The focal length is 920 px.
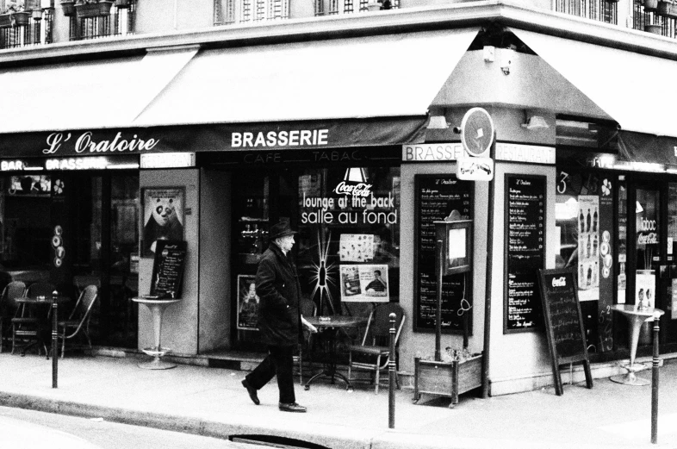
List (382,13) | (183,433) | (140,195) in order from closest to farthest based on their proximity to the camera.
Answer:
(183,433) → (382,13) → (140,195)

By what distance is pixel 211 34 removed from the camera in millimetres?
12922

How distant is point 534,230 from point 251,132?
3.61 m

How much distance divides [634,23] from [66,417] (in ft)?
30.2

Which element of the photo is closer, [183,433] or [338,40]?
[183,433]

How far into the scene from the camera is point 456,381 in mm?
10031

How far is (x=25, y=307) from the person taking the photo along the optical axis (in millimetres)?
14281

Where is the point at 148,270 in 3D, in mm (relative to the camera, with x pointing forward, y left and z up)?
(13312, 2738, -658)

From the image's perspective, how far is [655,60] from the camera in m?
12.7

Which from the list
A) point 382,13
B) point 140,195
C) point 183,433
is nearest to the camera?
point 183,433

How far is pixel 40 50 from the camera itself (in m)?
14.7

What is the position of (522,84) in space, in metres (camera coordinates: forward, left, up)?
(10.98, -2.19, 1.67)

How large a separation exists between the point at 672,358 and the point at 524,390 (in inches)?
141

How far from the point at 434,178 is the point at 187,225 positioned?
3839 millimetres

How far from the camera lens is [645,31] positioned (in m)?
13.2

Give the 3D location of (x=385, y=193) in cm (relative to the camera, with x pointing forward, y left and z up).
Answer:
(1186, -60, 40)

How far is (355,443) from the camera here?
8641 mm

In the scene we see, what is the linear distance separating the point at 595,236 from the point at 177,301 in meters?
5.81

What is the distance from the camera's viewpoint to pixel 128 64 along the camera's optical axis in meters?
13.7

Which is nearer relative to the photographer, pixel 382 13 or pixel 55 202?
pixel 382 13

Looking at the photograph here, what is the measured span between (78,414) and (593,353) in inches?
264

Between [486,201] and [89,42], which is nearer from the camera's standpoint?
[486,201]

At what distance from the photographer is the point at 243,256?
13.2 meters
